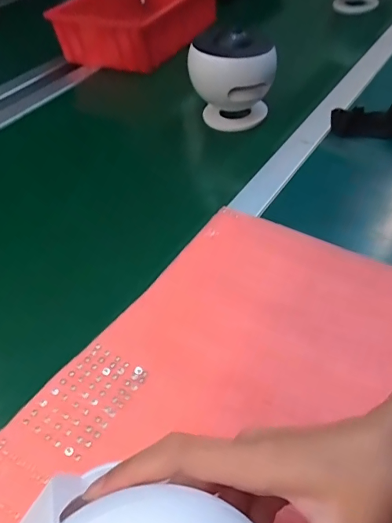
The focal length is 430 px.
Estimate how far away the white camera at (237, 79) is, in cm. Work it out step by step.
Endpoints: (231, 27), (231, 131)
Actual size ≈ 14.5 cm
Size in pixels = 131 − 27 = 104 px
Depth = focal length × actual size ÷ size in pixels = 430 × 14.5 ÷ 104 = 60.0 cm
